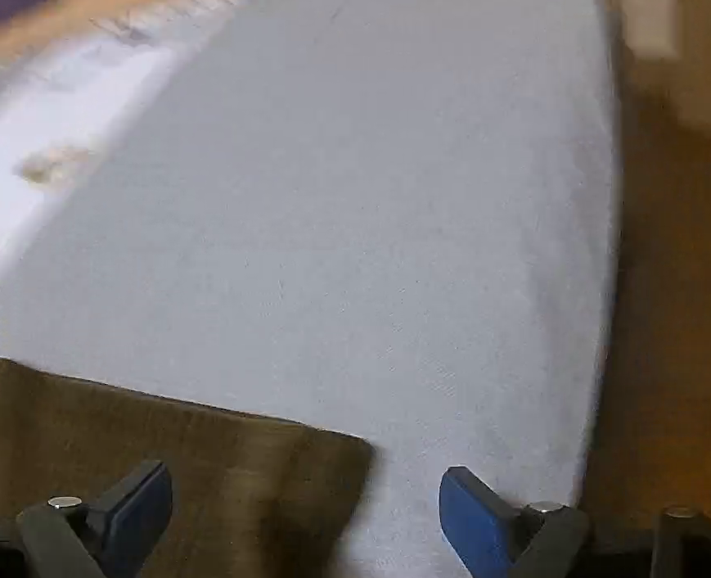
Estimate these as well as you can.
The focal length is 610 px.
Along the camera's viewing axis, point (x=59, y=215) is 16 in out.
Along the camera's viewing axis, the bed @ (x=353, y=209) is 12 in out.
Along the camera's viewing axis, point (x=37, y=480) is 9 in out.
